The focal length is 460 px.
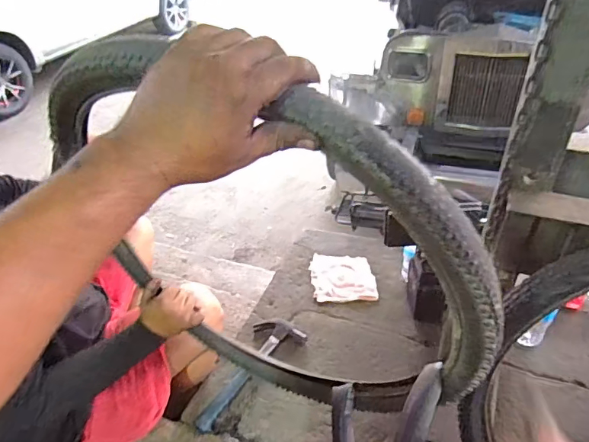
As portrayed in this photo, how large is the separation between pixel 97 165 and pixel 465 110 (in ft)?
7.899

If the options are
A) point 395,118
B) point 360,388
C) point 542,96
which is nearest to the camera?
point 542,96

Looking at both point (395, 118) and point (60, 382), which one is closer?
point (60, 382)

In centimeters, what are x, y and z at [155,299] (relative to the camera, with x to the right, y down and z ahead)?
(-24.5, 13.9, 80.8)

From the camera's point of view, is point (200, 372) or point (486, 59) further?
point (486, 59)

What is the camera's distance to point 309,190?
2931 mm

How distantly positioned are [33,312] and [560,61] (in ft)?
2.208

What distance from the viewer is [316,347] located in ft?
3.798

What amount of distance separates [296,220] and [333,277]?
62.07 inches

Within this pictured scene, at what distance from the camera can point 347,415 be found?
71.3 centimetres

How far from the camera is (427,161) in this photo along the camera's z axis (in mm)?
2651

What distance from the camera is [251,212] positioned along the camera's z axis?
2.895 meters

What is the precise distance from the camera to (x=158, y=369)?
0.919 metres

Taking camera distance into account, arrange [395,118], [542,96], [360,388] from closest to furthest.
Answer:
[542,96] → [360,388] → [395,118]

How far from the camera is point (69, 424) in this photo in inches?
33.24

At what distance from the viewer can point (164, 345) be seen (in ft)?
3.047

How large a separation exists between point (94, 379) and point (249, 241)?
194.6 centimetres

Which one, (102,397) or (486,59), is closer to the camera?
(102,397)

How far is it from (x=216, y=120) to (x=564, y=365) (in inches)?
44.25

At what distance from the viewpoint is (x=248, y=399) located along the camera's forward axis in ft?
3.465

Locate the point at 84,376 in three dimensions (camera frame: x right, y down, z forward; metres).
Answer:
(-0.382, 0.283, 0.825)

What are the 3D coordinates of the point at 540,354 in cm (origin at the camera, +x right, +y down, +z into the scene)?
(59.0, 32.1, 113.6)

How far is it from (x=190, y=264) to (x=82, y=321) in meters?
1.455
